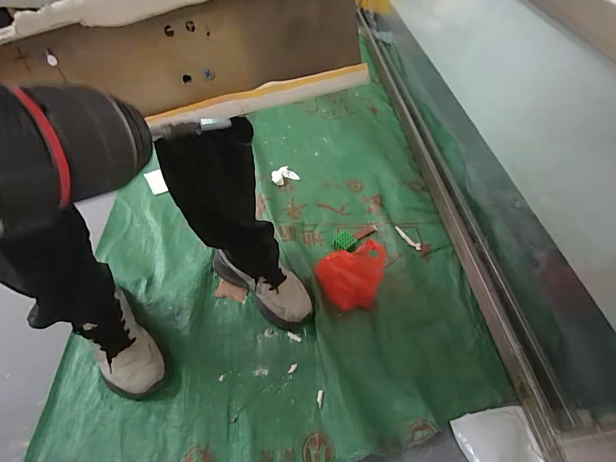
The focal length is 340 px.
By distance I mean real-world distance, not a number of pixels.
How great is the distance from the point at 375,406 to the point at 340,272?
272 millimetres

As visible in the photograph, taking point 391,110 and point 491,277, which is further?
point 391,110

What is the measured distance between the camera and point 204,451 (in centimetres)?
58.8

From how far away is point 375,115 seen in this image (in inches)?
52.29

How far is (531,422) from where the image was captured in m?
0.635

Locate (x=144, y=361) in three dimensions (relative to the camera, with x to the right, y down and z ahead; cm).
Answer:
(-30.7, 24.7, 63.6)

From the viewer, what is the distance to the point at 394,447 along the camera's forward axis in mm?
605

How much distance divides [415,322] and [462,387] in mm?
159

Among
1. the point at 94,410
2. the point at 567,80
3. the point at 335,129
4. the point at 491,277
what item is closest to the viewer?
the point at 94,410

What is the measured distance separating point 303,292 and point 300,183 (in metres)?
0.422

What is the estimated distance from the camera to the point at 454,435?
620 millimetres

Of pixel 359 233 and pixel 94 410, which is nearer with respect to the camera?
pixel 94 410

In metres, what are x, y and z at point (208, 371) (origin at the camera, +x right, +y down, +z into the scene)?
(-0.198, 0.281, 0.672)

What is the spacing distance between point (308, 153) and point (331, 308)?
23.07 inches

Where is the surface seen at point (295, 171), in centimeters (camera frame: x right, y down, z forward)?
(-4.0, -19.0, 109.0)

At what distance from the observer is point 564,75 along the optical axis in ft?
5.197

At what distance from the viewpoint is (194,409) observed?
628mm

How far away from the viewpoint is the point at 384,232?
3.080 ft

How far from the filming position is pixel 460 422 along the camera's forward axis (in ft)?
2.068

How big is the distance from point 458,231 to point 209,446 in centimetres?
76.9

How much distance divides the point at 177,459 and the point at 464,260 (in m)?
0.764

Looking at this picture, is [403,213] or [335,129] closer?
[403,213]

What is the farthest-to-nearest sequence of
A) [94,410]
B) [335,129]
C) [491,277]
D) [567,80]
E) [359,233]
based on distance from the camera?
[567,80] → [335,129] → [359,233] → [491,277] → [94,410]
